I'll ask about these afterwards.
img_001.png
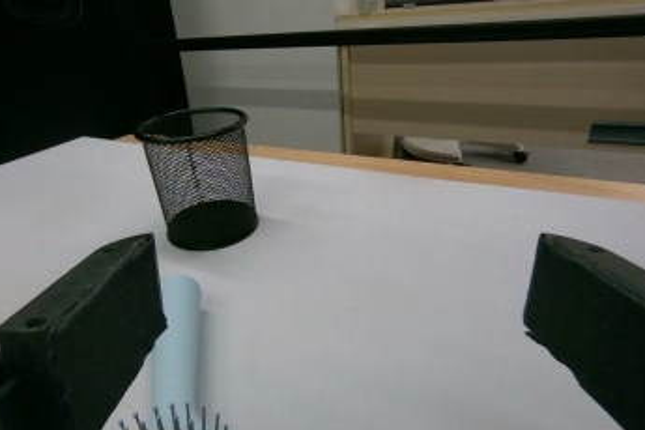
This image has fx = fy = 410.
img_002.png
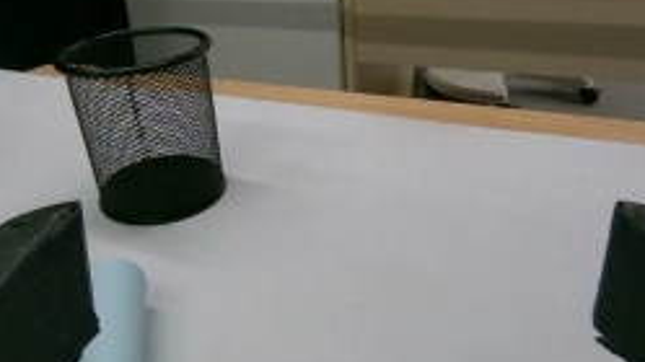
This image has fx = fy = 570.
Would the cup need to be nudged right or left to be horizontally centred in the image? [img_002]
right
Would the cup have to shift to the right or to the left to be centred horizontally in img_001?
right
